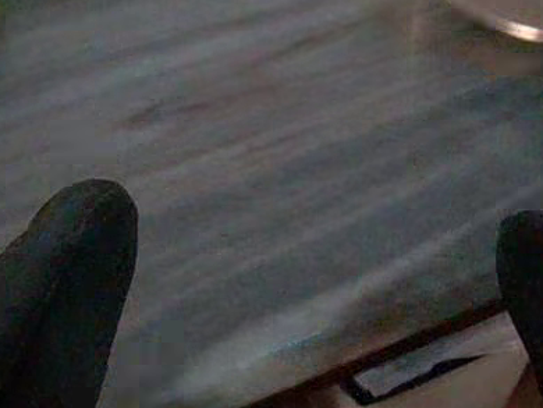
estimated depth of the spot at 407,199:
16.0 cm
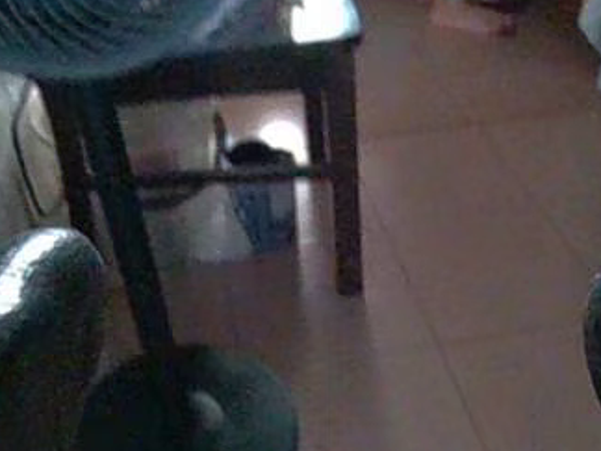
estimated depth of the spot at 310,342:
102.9 cm
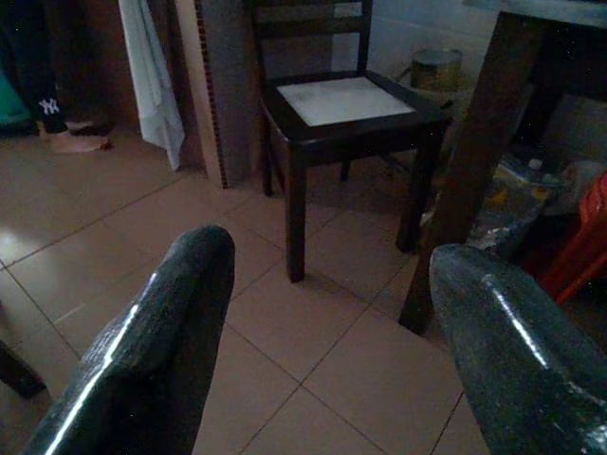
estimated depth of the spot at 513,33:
46.3 cm
